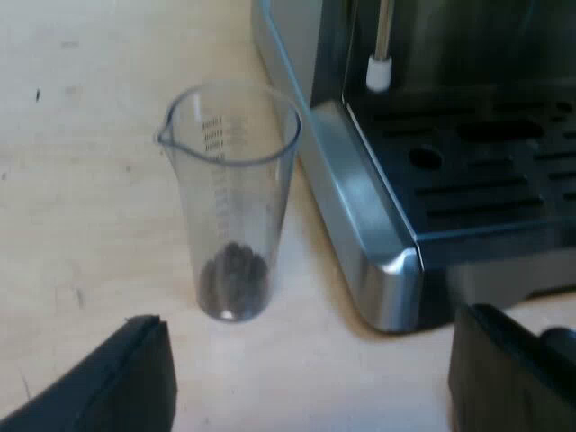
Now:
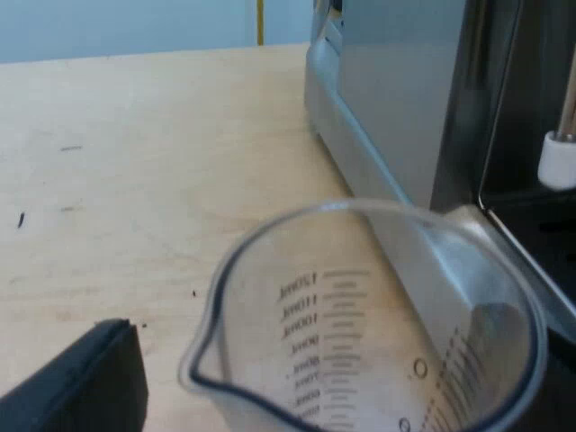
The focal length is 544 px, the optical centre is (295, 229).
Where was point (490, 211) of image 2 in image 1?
[347, 105]
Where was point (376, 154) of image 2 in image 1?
[289, 64]
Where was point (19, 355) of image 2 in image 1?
[47, 180]
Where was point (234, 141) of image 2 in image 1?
[195, 47]
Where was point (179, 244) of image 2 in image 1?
[152, 119]
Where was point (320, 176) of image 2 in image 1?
[258, 79]
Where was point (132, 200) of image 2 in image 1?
[117, 86]
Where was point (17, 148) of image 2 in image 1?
[27, 41]
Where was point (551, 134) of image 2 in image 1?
[372, 56]
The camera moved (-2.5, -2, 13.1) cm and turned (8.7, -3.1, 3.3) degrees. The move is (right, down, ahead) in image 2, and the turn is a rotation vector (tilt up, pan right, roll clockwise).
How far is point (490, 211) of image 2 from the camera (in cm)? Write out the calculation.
Match in image 1: (347, 105)
Lens distortion: small
Without the rotation = (347, 105) rotated by (-8.7, 3.1, -3.3) degrees = (371, 186)
Shift in x = 371 - 490 = -119 px
Pixels from centre = 371 - 295 = 76 px
Depth = (focal length × move right - pixels from centre × move ahead) / shift = (544 × (-2.5) - 76 × 13.1) / (-119) = (-1360 - 995.6) / (-119) = -2355.6 / (-119) = 19.8 cm
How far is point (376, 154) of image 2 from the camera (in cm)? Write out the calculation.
Match in image 1: (289, 64)
Lens distortion: small
Without the rotation = (289, 64) rotated by (-8.7, 3.1, -3.3) degrees = (311, 151)
Shift in x = 311 - 376 = -65 px
Pixels from centre = 311 - 295 = 16 px
Depth = (focal length × move right - pixels from centre × move ahead) / shift = (544 × (-2.5) - 16 × 13.1) / (-65) = (-1360 - 209.6) / (-65) = -1569.6 / (-65) = 24.1 cm
